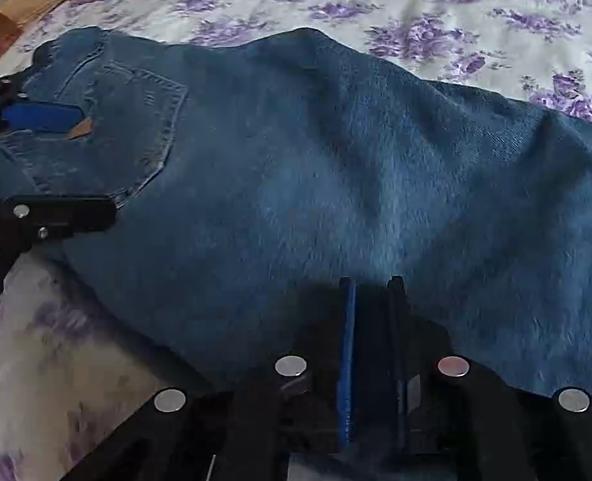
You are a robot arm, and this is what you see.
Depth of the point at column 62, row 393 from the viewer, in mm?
132
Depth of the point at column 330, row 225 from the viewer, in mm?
139
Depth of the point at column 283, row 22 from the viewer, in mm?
292
